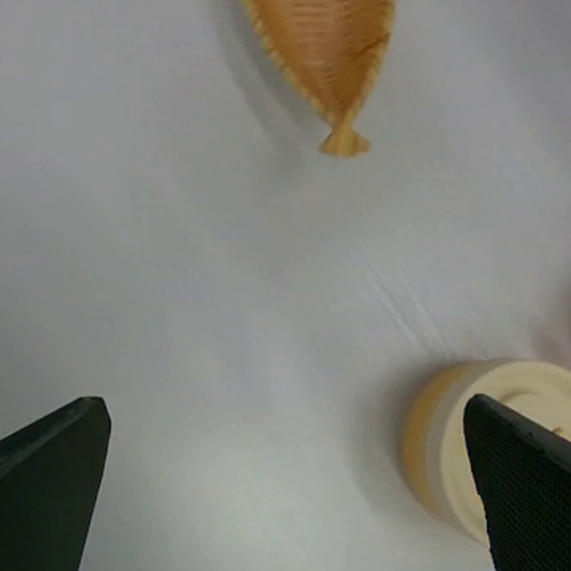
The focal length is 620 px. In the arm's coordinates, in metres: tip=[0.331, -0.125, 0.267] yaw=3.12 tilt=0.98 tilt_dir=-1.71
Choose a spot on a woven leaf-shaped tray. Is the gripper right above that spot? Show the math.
Woven leaf-shaped tray: at (319, 3)
Going straight down, the gripper lands at: (215, 400)
Gap right in the image ≈ 0.067 m
Gap up in the image ≈ 0.268 m
Image right, in the arm's axes = (cos(yaw), sin(yaw)) = (cos(3.12), sin(3.12)) = (-1.000, 0.022)
Image up, in the arm's axes = (-sin(yaw), cos(yaw)) = (-0.022, -1.000)
Move = gap right × image right + gap up × image up = 0.067 × (-1.000, 0.022) + 0.268 × (-0.022, -1.000) = (-0.073, -0.267) m
Goal = tip + move = (0.331, -0.125) + (-0.073, -0.267) = (0.258, -0.392) m
Length of the move = √((-0.073)² + (-0.267)²) = 0.277 m
Lined up (within 0.02 m)? 0.277 ≥ 0.02, so no
